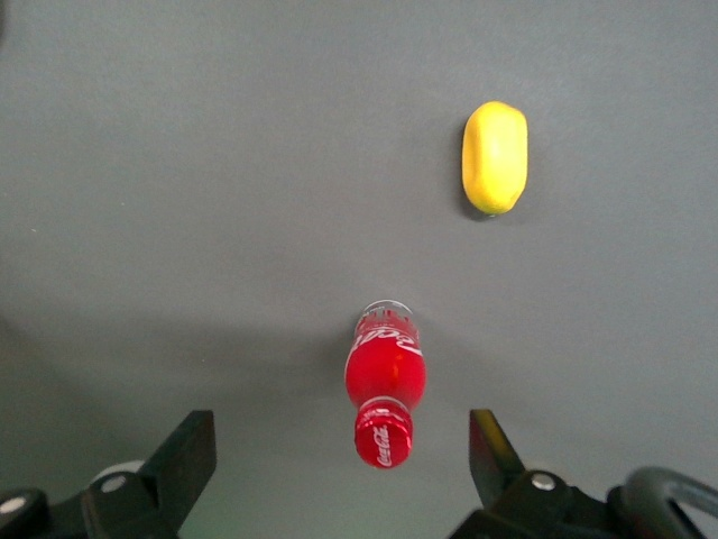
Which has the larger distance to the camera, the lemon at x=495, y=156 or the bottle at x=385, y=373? The lemon
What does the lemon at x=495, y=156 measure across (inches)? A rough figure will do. 2 inches
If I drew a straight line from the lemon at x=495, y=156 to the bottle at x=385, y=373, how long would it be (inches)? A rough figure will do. 7 inches
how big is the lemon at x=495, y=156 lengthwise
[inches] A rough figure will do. 3 inches
